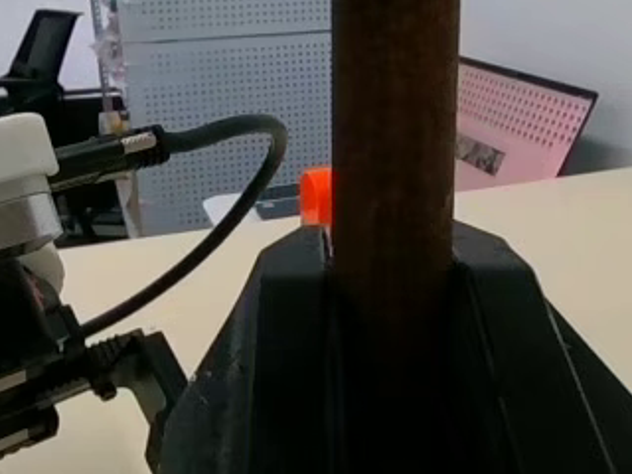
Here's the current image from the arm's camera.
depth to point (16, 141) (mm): 167
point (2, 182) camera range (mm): 166
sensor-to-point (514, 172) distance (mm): 999
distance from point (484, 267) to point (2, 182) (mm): 123
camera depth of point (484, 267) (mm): 78
